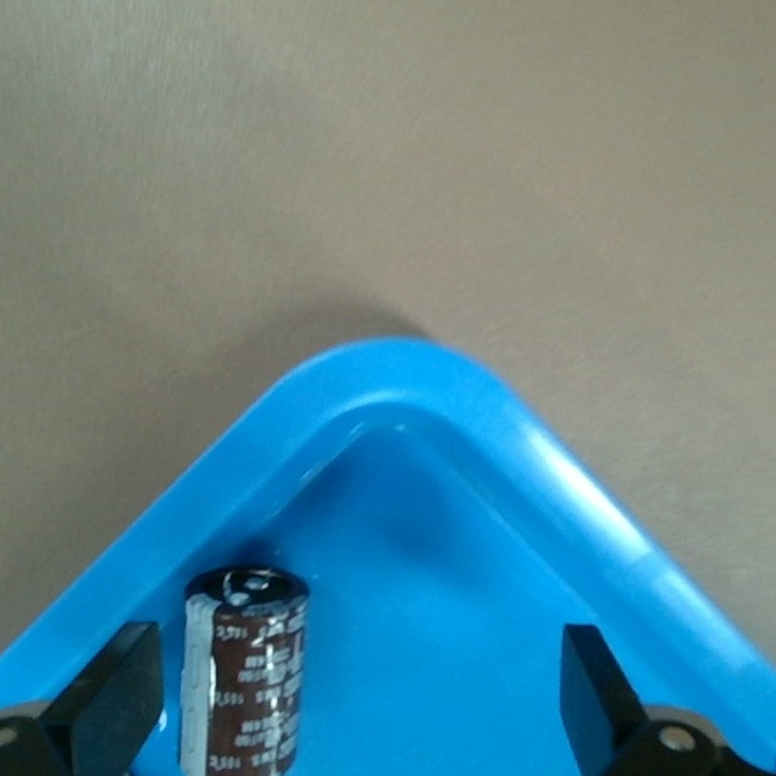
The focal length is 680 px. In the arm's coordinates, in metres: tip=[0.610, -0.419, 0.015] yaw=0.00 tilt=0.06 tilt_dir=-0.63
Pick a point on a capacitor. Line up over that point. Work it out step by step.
Capacitor: pixel (244, 632)
Where the gripper would land: (362, 628)
Offset right in the image ≈ -0.025 m
Offset up in the image ≈ 0.015 m
Image right, in the arm's axes = (cos(yaw), sin(yaw)) = (cos(0.00), sin(0.00)) = (1.000, 0.000)
Image up, in the arm's axes = (-sin(yaw), cos(yaw)) = (0.000, 1.000)
Move = offset right × image right + offset up × image up = -0.025 × (1.000, 0.000) + 0.015 × (0.000, 1.000) = (-0.025, 0.015) m
New position = tip + move = (0.610, -0.419) + (-0.025, 0.015) = (0.585, -0.404) m
Distance to move = √((-0.025)² + 0.015²) = 0.029 m
Lined up already (within 0.02 m)? 0.029 ≥ 0.02, so no
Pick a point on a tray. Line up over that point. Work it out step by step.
Tray: pixel (388, 474)
Where the gripper would land: (362, 628)
Offset right in the image ≈ 0.008 m
Offset up in the image ≈ 0.042 m
Image right, in the arm's axes = (cos(yaw), sin(yaw)) = (cos(0.00), sin(0.00)) = (1.000, 0.000)
Image up, in the arm's axes = (-sin(yaw), cos(yaw)) = (0.000, 1.000)
Move = offset right × image right + offset up × image up = 0.008 × (1.000, 0.000) + 0.042 × (0.000, 1.000) = (0.008, 0.042) m
New position = tip + move = (0.610, -0.419) + (0.008, 0.042) = (0.618, -0.377) m
Distance to move = √(0.008² + 0.042²) = 0.043 m
Lined up already (within 0.02 m)? 0.043 ≥ 0.02, so no
